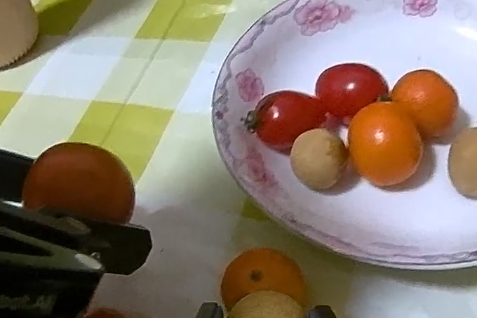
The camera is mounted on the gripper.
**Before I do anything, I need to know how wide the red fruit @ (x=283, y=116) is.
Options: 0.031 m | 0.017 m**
0.031 m

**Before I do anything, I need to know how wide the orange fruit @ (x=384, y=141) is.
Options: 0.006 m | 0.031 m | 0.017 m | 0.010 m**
0.031 m

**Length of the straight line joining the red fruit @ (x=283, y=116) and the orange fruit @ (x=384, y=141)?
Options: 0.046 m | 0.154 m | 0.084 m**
0.046 m

